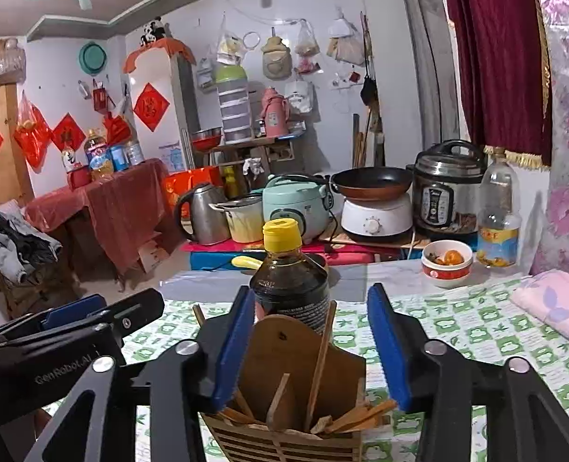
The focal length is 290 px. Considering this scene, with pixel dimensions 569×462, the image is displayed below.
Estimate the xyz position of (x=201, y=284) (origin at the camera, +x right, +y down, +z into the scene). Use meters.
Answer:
(-0.236, 0.151, 0.788)

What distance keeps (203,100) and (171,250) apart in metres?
1.342

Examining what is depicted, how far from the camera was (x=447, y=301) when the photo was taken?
49.0cm

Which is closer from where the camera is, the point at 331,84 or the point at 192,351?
the point at 192,351

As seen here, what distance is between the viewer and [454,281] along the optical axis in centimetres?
52.2

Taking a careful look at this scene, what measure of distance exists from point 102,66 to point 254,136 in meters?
1.962

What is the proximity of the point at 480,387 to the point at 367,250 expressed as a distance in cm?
79.4

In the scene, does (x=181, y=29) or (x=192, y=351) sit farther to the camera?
(x=181, y=29)

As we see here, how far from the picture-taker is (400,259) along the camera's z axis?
0.793 meters

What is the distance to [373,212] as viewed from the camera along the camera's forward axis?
0.791m

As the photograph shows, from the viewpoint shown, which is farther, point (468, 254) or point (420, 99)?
point (420, 99)

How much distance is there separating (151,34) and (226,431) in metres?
2.779

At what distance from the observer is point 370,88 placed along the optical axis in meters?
1.973

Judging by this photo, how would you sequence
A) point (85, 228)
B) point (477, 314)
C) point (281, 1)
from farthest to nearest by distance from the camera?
point (281, 1)
point (85, 228)
point (477, 314)

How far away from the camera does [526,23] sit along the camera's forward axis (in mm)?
304

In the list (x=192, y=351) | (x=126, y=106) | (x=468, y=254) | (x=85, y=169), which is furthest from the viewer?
(x=126, y=106)

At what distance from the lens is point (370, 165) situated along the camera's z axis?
2218mm

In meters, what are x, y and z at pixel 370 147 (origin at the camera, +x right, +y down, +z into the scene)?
(0.678, -0.665, 2.167)

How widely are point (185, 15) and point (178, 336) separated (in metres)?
2.814

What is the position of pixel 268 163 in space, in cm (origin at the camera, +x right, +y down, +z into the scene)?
(-12.0, -49.4, 210.4)

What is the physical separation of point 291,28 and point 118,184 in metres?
1.778

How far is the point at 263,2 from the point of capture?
191.3cm

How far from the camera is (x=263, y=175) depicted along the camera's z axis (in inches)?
80.76
